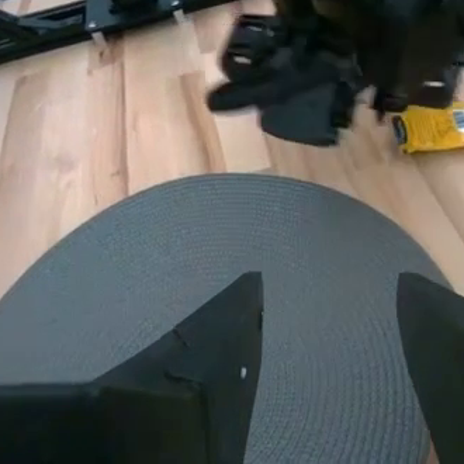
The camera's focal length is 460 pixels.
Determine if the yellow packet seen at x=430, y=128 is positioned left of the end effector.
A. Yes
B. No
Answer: B
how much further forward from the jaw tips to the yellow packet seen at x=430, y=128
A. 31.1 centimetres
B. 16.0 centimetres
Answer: A
